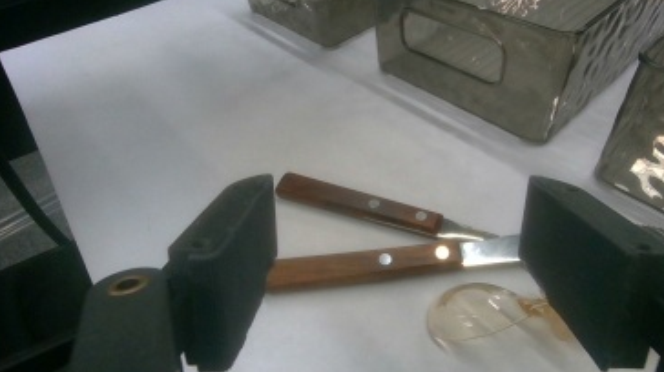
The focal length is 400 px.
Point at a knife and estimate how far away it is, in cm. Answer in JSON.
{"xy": [378, 265], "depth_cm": 19.0}
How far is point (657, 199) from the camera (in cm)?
20.2
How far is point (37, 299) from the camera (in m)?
0.281
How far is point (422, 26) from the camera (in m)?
0.264
